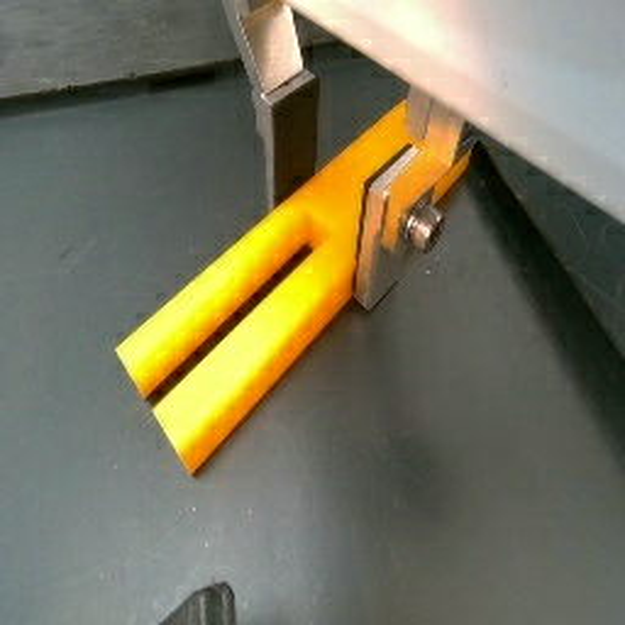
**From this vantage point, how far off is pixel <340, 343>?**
134 millimetres.

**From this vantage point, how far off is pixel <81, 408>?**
125 millimetres.

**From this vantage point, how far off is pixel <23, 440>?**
120 millimetres.

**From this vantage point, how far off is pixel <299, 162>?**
154 millimetres.

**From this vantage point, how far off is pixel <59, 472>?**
115 millimetres.

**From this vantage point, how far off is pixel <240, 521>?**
107 millimetres.

